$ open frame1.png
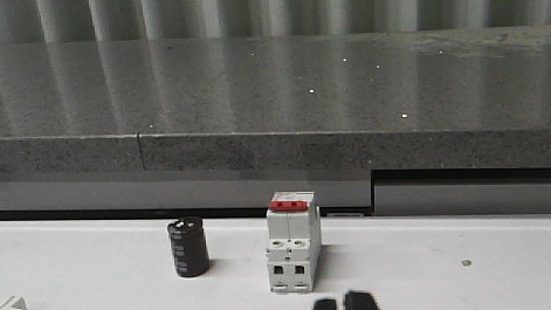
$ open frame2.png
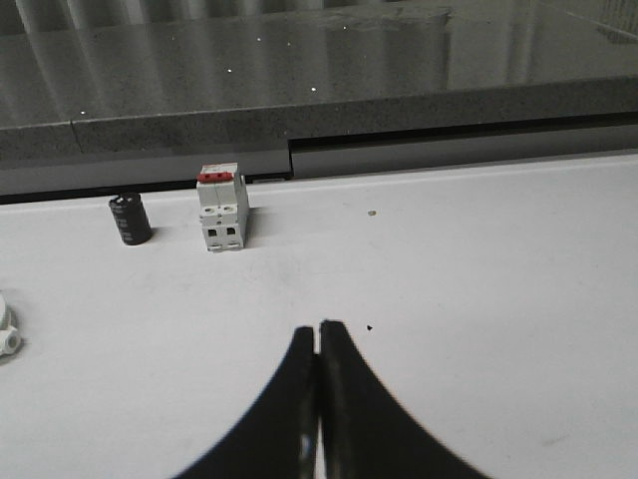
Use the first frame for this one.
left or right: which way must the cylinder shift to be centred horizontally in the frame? Right.
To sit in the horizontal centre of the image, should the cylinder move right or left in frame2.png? Right.
